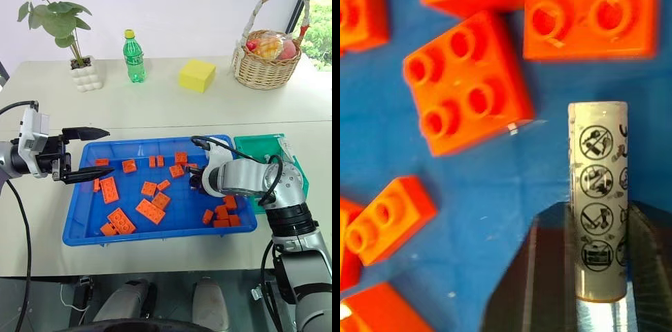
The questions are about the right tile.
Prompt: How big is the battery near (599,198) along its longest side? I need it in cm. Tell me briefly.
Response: I'd guess 4.7 cm.

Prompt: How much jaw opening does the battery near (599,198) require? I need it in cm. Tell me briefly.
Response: Somewhere near 1.3 cm.

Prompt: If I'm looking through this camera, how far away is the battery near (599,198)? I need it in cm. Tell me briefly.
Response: Looks like 9.4 cm.

